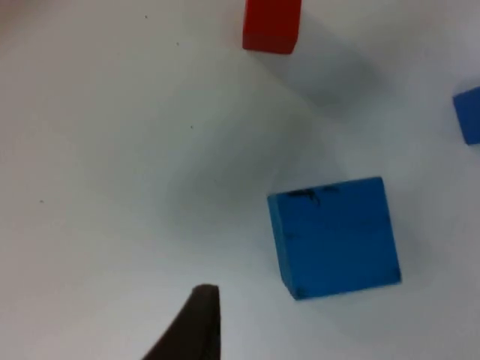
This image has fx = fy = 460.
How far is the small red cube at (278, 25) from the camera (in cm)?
23.9
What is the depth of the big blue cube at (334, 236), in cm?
20.7
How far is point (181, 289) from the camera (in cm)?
25.2
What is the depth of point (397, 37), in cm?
26.4
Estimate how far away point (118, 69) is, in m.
0.256
